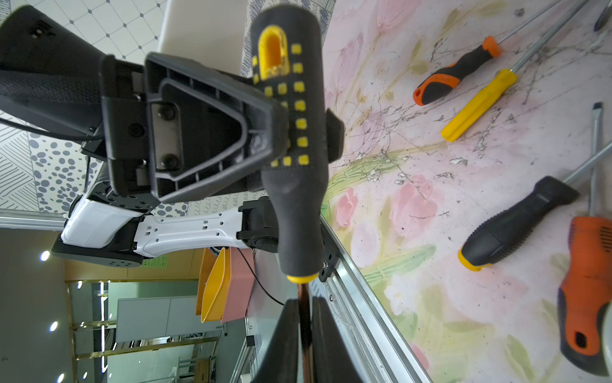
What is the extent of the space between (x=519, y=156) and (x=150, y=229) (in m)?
0.509

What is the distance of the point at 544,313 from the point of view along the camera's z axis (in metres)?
0.156

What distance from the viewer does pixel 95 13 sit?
43.1 cm

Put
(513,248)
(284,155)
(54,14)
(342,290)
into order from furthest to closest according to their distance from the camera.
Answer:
1. (54,14)
2. (342,290)
3. (513,248)
4. (284,155)

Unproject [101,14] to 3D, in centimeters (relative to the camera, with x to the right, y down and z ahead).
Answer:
(-40.9, -32.7, 43.4)

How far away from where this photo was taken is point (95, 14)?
43.1cm

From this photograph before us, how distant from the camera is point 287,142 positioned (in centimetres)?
7.3

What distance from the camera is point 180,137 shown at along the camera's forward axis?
101 mm

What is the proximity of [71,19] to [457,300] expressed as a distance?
2.508 ft

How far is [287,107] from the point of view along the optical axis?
7.3 centimetres

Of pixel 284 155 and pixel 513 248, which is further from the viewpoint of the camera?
pixel 513 248

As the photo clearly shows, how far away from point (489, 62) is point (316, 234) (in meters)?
0.253

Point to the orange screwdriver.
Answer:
(585, 281)

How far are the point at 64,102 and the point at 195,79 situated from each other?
12.2 centimetres

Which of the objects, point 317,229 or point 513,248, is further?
point 513,248

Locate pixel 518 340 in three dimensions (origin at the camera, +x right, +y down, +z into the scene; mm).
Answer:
(167, 111, 166)

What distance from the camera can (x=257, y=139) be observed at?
7.2cm

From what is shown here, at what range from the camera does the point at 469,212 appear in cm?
20.7
